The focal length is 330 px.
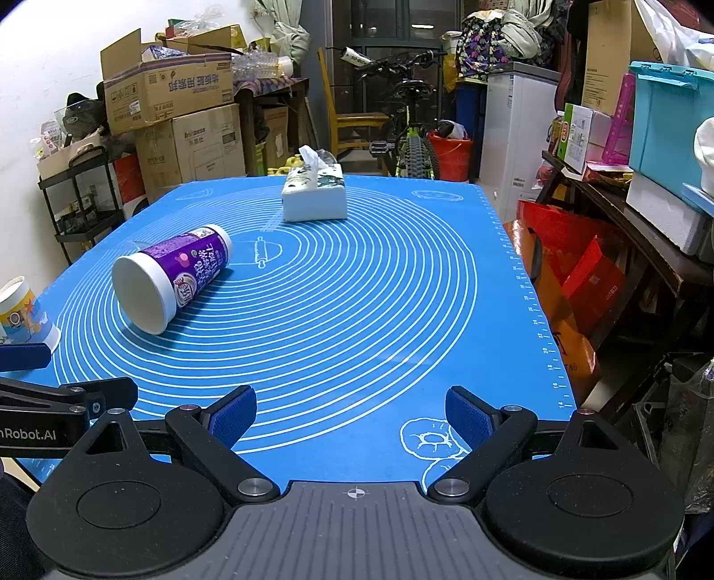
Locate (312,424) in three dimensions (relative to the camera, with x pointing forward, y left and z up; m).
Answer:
(0.209, 0.028, -0.072)

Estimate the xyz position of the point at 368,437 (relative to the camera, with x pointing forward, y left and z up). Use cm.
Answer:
(20.0, -0.9, -7.8)

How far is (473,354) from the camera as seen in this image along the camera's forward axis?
25.5 cm

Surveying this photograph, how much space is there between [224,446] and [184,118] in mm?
1226

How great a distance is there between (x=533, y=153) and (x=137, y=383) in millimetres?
1542

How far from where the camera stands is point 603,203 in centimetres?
61.7

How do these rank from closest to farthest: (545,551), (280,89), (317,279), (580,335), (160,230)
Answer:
(545,551) < (317,279) < (160,230) < (580,335) < (280,89)

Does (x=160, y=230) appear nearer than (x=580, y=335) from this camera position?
Yes

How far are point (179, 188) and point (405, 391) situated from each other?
28.30 inches

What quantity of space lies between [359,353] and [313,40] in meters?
2.383

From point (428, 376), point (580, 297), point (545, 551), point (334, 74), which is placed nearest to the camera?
point (545, 551)

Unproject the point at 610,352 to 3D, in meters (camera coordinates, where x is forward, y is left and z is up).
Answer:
(0.606, -0.594, -0.090)

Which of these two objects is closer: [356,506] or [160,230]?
[356,506]

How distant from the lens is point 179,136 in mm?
913

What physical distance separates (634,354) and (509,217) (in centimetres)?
100.0

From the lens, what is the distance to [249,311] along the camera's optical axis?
11.90 inches

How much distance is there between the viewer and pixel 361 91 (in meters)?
2.542

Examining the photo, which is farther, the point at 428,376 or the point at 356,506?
the point at 428,376

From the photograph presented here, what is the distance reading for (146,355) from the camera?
0.256 m

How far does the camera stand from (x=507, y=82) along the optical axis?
1.108 m

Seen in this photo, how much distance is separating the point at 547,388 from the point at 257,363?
0.225 metres

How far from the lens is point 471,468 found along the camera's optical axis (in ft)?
0.207

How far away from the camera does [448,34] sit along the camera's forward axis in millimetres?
1819
